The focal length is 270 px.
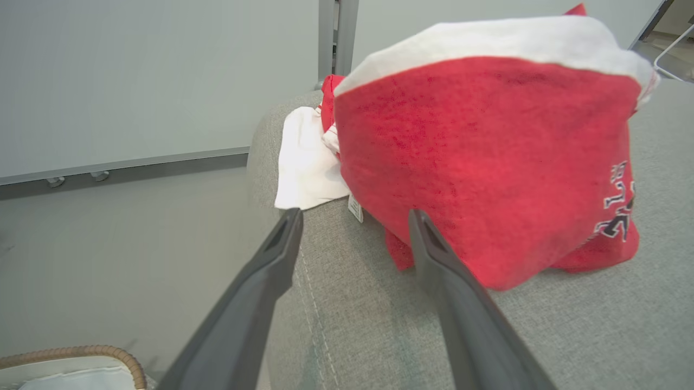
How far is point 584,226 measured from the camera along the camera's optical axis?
125 millimetres

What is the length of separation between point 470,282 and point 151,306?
58.5cm

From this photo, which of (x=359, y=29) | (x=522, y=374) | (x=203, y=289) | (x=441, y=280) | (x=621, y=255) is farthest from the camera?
(x=359, y=29)

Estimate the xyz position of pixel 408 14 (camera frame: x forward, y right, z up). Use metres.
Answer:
(0.573, 0.135, 0.394)

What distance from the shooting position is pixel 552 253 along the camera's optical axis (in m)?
0.128

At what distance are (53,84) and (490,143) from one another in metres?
0.715

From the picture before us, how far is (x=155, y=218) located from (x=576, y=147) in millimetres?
730

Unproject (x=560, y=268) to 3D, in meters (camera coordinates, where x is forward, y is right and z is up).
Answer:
(0.176, 0.145, -0.050)

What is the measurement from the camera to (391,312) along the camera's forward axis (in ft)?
0.540

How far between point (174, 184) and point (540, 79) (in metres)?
0.770

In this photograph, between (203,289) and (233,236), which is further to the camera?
(233,236)

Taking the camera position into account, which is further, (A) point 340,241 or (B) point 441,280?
(A) point 340,241

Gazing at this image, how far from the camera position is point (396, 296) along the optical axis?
169 mm

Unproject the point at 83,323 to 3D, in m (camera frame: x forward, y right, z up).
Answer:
(0.440, -0.460, -0.225)

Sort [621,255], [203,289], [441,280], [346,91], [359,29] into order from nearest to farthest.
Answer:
1. [441,280]
2. [346,91]
3. [621,255]
4. [203,289]
5. [359,29]

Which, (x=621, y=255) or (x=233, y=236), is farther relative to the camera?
(x=233, y=236)

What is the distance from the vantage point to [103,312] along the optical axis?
454 millimetres

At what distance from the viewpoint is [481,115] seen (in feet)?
0.359

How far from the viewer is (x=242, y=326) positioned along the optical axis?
0.208 feet

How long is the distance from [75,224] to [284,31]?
621 mm

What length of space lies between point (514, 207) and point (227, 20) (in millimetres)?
570

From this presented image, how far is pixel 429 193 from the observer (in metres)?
0.120

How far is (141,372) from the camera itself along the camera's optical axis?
28.5 cm
